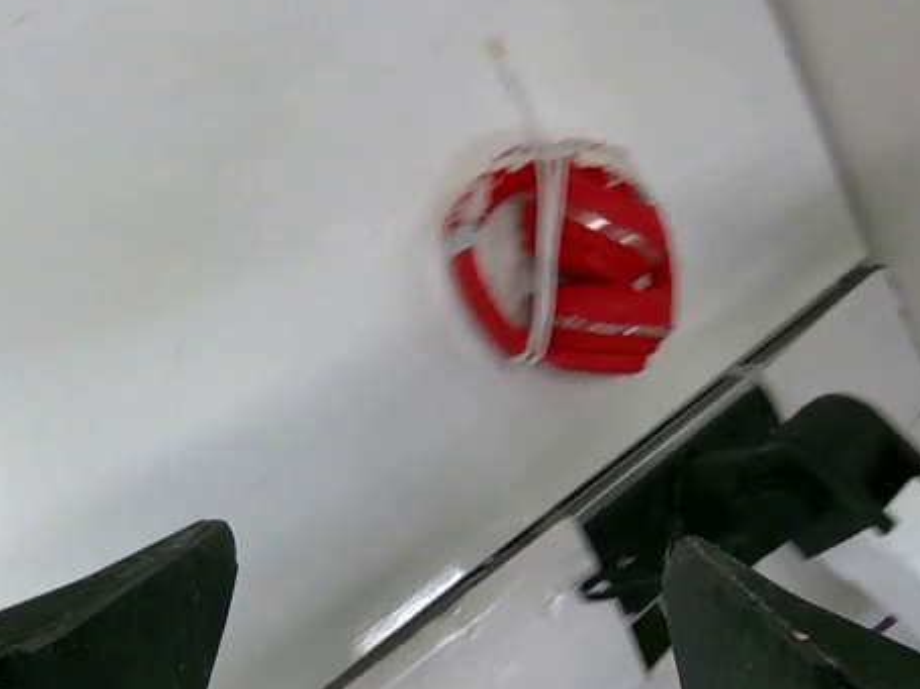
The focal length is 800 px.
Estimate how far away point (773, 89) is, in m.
0.63
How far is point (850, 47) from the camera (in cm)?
61.7
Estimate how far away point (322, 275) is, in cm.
43.3
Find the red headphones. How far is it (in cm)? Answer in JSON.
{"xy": [563, 267], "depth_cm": 45.7}
